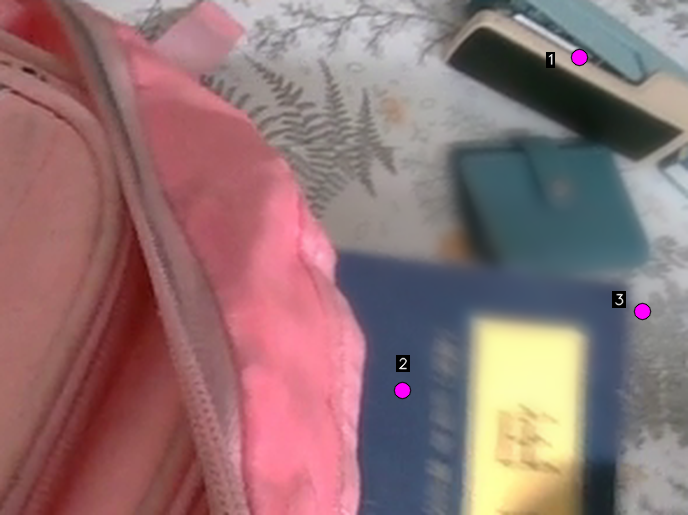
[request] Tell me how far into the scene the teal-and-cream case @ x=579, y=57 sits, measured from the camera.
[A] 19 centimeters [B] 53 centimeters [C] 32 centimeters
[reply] B
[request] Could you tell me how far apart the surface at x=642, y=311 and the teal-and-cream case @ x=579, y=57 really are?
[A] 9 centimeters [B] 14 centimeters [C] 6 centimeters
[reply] B
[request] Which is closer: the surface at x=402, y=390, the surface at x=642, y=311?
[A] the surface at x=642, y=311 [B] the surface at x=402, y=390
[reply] B
